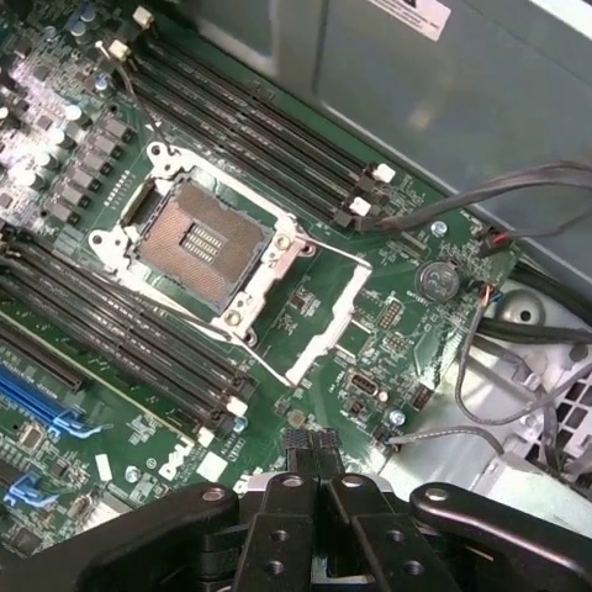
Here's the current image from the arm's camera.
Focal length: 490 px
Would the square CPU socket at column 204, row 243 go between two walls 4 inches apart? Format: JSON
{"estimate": true}
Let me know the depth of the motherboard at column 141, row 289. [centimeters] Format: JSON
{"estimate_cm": 25.4}
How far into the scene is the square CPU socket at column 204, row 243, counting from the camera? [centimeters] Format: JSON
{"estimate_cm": 25.3}
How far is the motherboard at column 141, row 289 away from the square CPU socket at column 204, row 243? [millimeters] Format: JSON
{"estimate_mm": 41}
